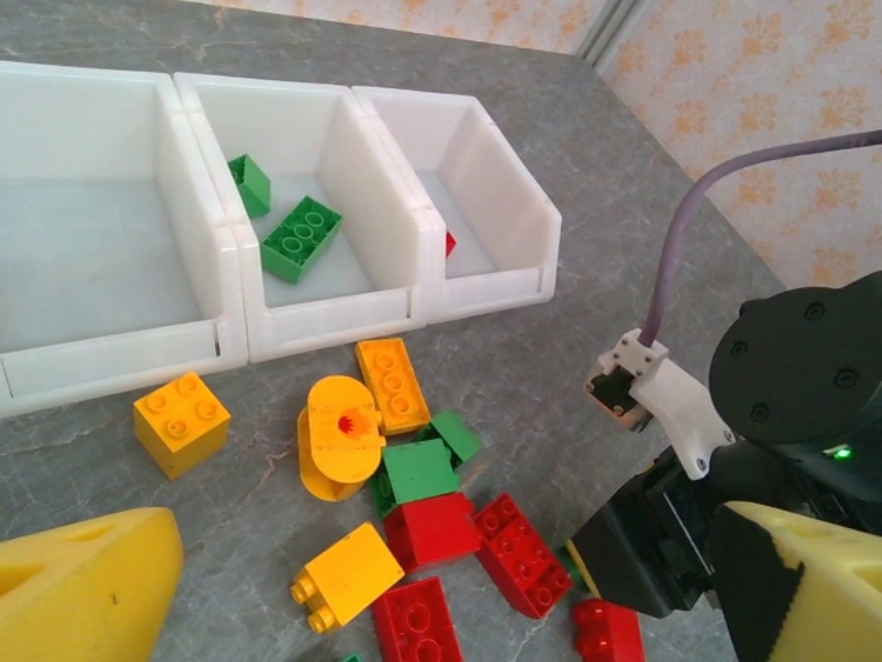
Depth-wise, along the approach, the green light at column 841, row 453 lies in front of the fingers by 6.8 centimeters.
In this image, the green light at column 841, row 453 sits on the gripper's right.
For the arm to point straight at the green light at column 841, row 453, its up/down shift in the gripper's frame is 3.5 centimeters down.
